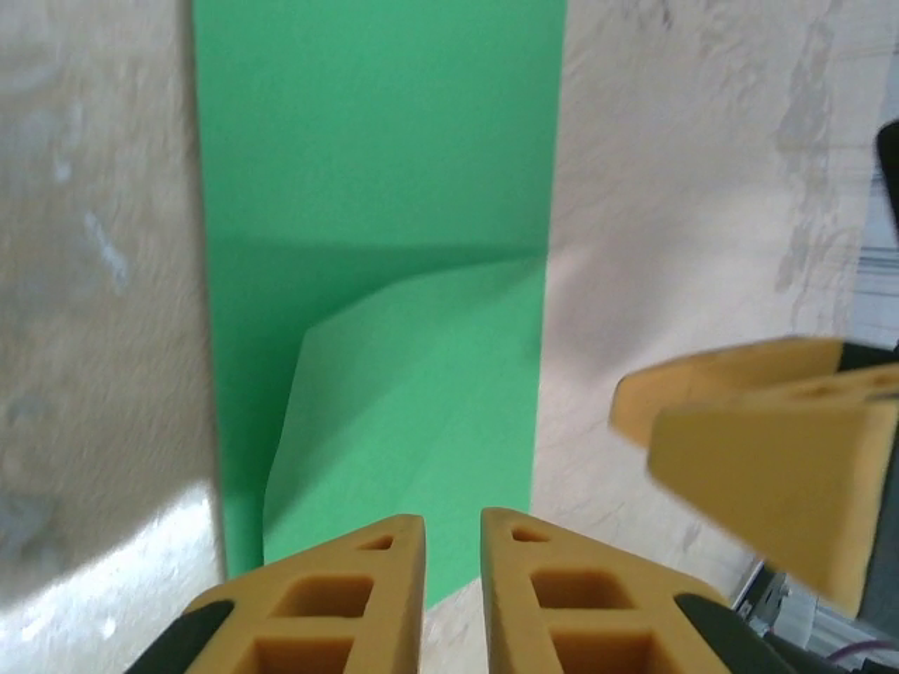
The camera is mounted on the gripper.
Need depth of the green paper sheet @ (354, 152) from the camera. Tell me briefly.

Roughly 4.3 inches from the viewpoint.

